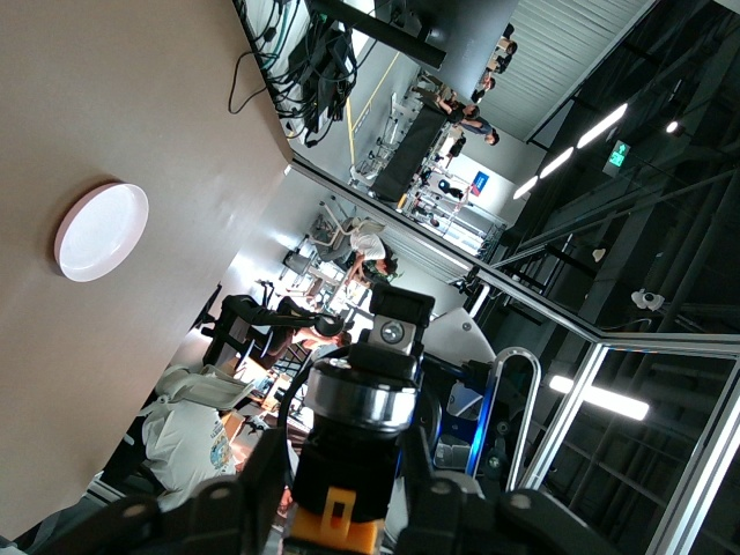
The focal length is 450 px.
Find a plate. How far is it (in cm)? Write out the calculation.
Location: (101, 230)
Opposite edges: (61, 270), (141, 190)
Apparent size = sqrt((141 - 61)^2 + (270 - 190)^2) = 113 px
Actual size ≈ 18.7 cm
Depth = focal length * actual size / apparent size = 450 * 18.7 / 113 = 74.5 cm
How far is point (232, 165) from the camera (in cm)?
111.9
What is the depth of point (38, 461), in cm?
99.2
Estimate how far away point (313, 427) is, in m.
0.153
